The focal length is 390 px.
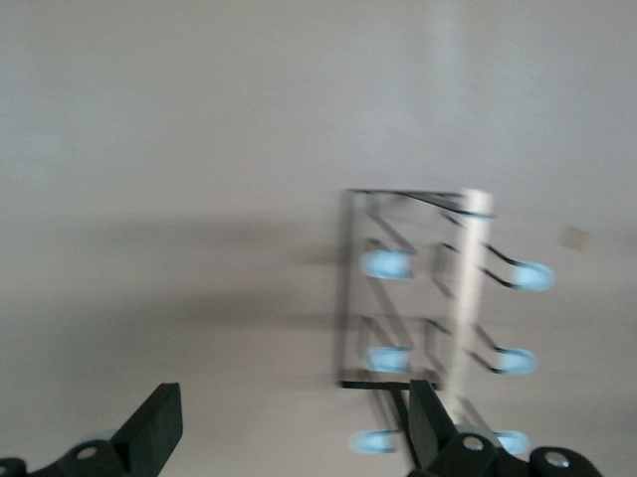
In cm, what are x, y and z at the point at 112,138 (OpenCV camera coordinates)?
(-21.3, -10.6, 39.0)

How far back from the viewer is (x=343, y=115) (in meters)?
0.390

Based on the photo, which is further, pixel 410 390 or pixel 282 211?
pixel 282 211

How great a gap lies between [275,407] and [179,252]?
0.214 meters

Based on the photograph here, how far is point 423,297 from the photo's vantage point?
430mm

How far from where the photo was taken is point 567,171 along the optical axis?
404mm

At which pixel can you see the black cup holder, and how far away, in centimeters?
[438,309], 43.3 centimeters

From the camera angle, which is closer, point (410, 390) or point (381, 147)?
point (410, 390)

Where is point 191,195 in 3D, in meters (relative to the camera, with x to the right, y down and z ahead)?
(-0.136, -0.050, 0.404)

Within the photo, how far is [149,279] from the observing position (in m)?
0.422

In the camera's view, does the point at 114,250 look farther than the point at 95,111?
Yes

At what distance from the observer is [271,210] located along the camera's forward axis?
1.340 ft

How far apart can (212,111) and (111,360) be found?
0.302m

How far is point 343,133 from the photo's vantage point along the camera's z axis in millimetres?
394

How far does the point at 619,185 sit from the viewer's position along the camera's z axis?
1.336 feet

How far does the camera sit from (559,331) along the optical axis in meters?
0.440

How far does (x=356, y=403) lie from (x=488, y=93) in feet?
1.219

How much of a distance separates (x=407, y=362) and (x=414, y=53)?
1.086ft
